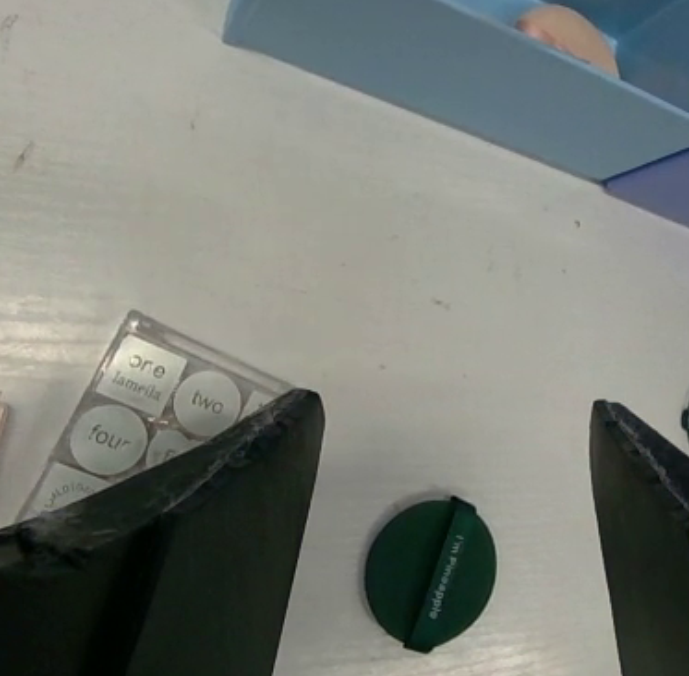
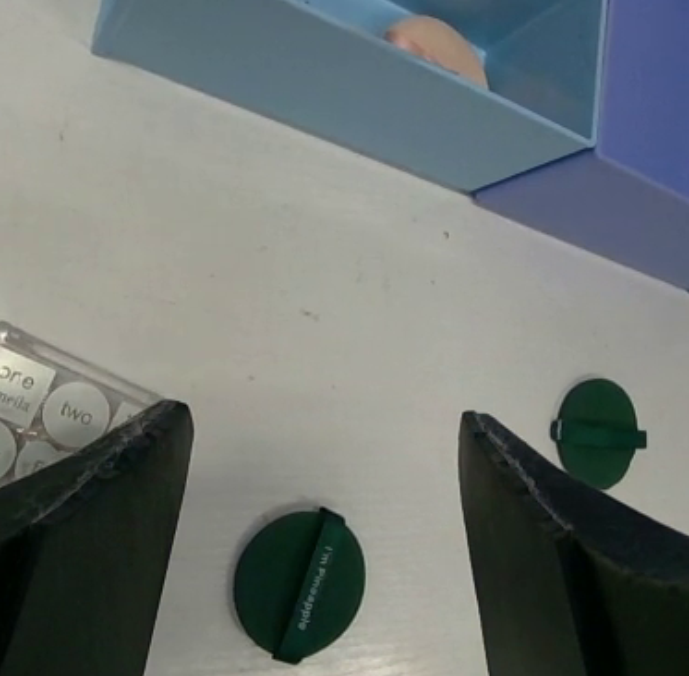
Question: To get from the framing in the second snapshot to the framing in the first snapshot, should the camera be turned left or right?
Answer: Left

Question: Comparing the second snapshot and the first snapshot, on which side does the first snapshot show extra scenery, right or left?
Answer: Left

